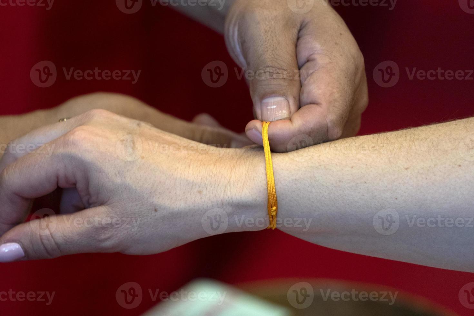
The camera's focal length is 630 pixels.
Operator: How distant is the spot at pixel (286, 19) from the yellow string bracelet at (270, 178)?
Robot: 14.2 centimetres.
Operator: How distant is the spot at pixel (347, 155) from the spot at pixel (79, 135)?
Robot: 18.0 centimetres.
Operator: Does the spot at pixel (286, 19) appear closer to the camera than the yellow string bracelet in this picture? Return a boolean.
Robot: False
